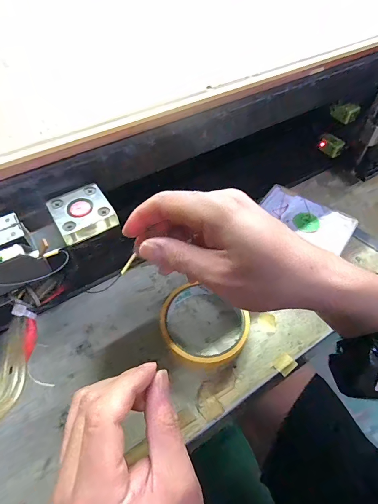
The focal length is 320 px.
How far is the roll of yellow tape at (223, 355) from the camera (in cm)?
32.4
